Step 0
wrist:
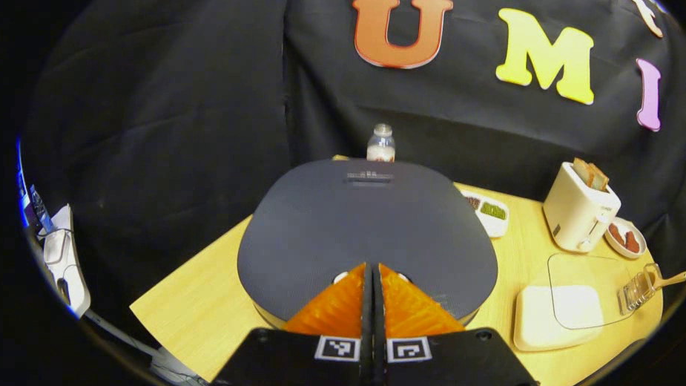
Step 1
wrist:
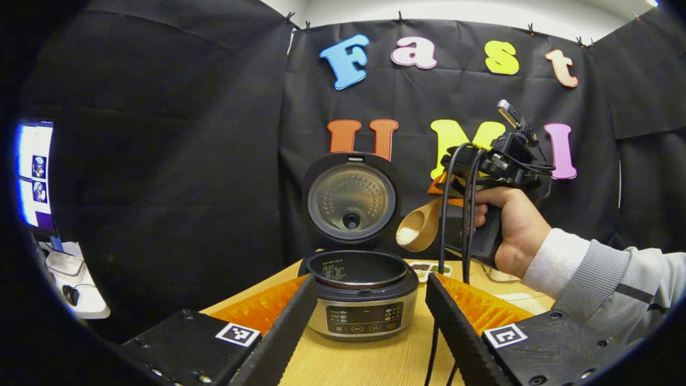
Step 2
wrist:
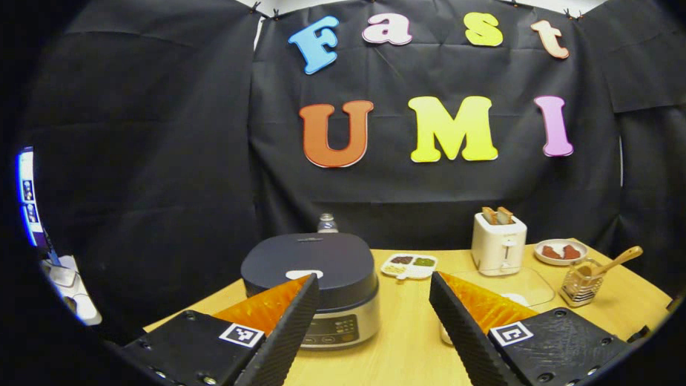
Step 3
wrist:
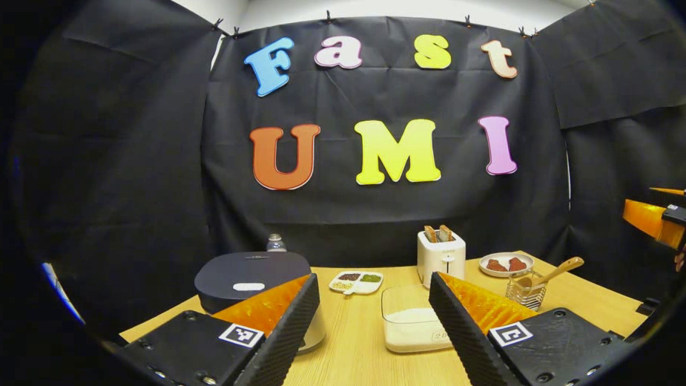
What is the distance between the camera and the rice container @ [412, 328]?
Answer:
12.9 inches
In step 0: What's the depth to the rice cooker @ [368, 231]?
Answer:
7.4 inches
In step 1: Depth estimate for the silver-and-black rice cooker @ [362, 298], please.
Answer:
12.7 inches
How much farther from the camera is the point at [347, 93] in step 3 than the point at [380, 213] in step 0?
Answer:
28.6 inches
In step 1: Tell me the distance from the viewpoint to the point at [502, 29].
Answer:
28.4 inches
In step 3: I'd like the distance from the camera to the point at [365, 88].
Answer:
36.0 inches
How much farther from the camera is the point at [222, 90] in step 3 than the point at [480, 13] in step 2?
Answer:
13.6 inches
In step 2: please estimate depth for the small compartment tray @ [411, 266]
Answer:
25.5 inches
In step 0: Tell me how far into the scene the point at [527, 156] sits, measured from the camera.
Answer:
21.1 inches
